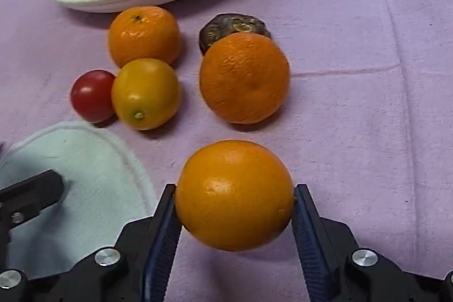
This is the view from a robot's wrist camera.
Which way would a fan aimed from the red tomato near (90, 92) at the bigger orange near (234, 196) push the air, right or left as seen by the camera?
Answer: Right
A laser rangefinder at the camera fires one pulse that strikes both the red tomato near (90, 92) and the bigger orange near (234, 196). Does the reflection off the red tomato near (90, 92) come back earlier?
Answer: No
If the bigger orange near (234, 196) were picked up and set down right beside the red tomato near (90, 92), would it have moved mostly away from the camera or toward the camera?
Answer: Away from the camera
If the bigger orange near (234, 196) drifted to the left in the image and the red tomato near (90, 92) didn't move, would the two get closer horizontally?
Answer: Yes
